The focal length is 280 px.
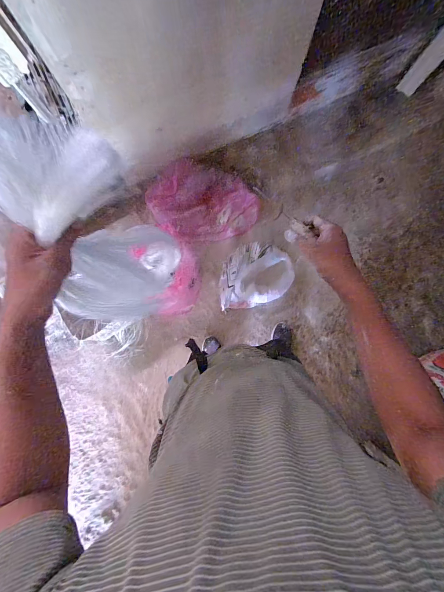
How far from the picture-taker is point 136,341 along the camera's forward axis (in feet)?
4.777

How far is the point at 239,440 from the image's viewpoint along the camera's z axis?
29.5 cm

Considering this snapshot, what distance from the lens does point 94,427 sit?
4.647 ft

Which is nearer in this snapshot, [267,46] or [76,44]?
[76,44]

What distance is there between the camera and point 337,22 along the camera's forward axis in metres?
1.140

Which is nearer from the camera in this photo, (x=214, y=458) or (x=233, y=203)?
(x=214, y=458)

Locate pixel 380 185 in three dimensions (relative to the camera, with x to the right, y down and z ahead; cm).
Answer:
(82.9, -57.6, 146.5)

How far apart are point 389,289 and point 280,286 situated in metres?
0.708

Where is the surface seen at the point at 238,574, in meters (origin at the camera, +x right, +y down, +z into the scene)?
(0.011, 0.177, 0.179)

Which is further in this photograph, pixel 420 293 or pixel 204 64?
pixel 420 293

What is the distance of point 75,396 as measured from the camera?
142.9 centimetres

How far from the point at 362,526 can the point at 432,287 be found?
1.645 metres

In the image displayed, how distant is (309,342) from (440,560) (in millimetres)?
1293

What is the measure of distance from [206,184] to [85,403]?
1313mm

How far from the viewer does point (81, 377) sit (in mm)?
1448

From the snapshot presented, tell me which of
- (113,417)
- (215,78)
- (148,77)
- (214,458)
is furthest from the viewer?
(113,417)

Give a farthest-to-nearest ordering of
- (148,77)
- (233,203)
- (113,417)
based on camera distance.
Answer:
(233,203) > (113,417) > (148,77)

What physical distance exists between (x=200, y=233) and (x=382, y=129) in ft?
3.552

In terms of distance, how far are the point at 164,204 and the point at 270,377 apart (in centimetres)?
129.4

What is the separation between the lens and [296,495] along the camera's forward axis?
228 mm

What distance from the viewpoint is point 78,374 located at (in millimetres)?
1452

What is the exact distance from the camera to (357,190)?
1.509 metres

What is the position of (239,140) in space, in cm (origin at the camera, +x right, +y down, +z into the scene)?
(9.3, -81.8, 147.0)
